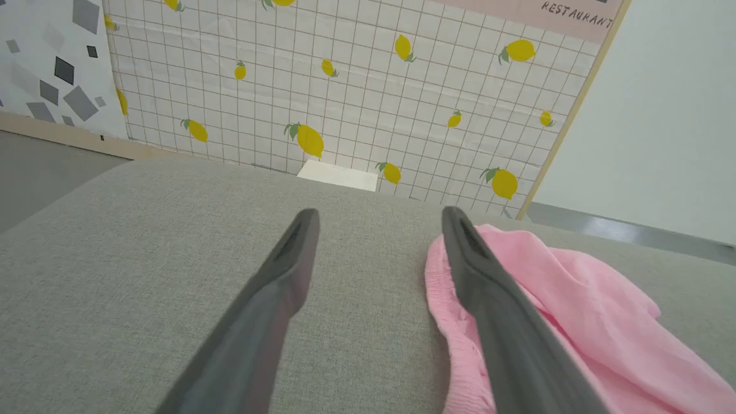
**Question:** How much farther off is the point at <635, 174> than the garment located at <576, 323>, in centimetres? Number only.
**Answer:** 84.0

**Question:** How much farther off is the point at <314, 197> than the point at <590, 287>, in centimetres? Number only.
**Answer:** 15.5

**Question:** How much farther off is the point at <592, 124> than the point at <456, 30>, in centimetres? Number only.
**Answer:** 27.2

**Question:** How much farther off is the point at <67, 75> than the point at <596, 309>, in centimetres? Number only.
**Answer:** 64.2

